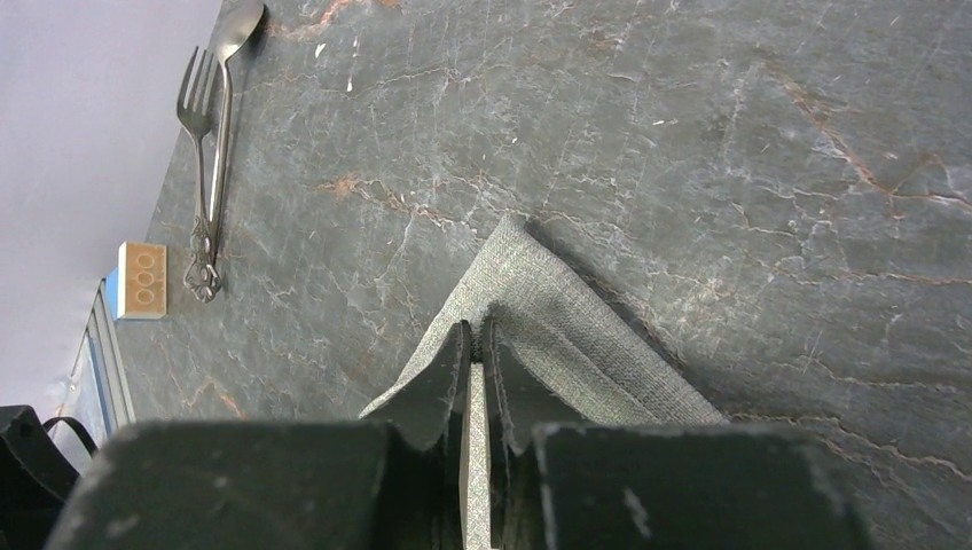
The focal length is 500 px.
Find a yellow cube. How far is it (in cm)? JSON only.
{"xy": [143, 297], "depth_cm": 42.1}
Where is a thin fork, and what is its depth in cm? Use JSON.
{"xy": [194, 103], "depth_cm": 38.0}
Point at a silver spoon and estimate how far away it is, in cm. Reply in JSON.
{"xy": [241, 22], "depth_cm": 35.5}
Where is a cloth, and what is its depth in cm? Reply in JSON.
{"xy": [581, 352], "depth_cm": 16.5}
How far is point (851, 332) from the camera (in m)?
0.120
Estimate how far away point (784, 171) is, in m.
0.133
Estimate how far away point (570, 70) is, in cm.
18.0
